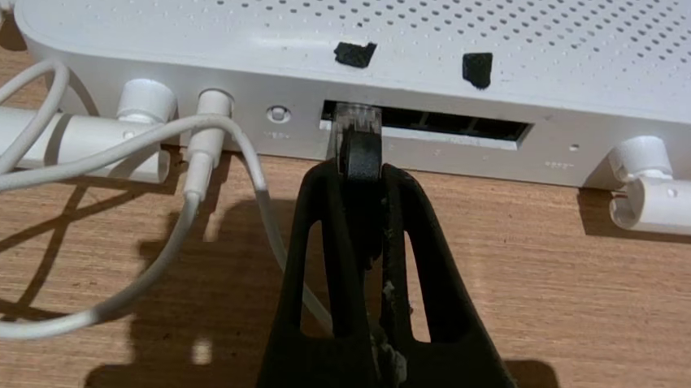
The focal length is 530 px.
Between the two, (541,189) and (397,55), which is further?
(541,189)

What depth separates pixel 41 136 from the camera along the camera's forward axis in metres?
0.11

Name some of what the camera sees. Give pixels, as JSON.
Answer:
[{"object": "ethernet cable", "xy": [358, 155]}]

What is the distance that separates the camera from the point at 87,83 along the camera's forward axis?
5.00 inches

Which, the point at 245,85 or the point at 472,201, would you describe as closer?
the point at 245,85

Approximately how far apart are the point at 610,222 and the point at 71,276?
150mm

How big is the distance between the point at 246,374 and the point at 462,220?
0.241 ft

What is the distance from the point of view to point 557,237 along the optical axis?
15.4 cm

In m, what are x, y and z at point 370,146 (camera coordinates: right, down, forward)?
(0.005, -0.011, 0.122)

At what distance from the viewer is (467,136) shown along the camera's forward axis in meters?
0.15

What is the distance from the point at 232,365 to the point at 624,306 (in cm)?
10.5

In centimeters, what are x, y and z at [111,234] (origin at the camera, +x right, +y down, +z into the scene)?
(-6.1, 1.1, 13.2)

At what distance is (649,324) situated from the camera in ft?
0.47

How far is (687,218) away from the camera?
13.3cm

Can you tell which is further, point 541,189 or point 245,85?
point 541,189

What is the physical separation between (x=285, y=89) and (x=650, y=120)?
9.2 centimetres

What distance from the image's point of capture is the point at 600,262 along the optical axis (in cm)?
15.2

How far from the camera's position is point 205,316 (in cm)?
12.5
